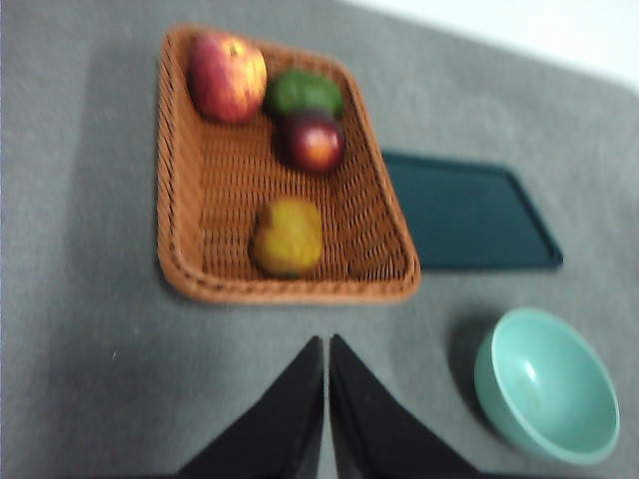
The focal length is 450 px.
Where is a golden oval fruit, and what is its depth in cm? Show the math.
Location: (287, 237)
Opposite edges: (287, 197), (287, 276)
Span in the image = 276 - 197 = 79 px
Actual span ≈ 6.4 cm
Depth = focal length × actual span / span in the image = 450 × 6.4 / 79 = 36.5 cm
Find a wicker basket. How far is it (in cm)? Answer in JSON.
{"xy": [190, 200], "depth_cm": 35.0}
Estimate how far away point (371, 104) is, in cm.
58.3
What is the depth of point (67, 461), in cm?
25.7
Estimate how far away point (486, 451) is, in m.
0.36
